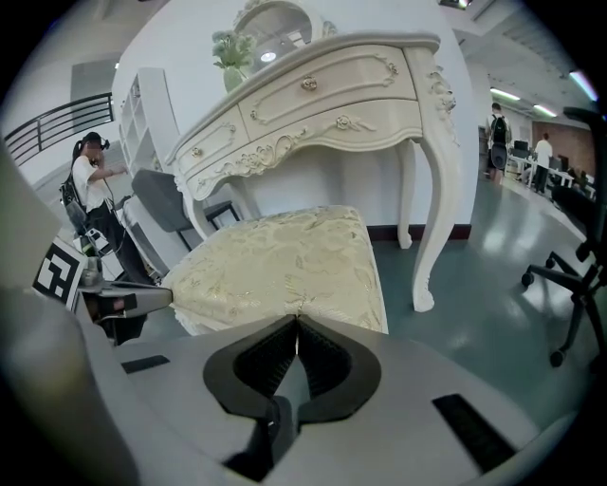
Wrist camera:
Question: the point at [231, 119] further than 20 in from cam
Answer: No

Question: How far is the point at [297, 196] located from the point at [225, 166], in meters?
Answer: ~0.493 m

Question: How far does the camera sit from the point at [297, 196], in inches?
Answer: ~32.8 in

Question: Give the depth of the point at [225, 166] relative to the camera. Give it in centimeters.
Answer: ~38.8 cm

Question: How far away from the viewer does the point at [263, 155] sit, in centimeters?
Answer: ~33.4 cm

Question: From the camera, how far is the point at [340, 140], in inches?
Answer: ~9.9 in

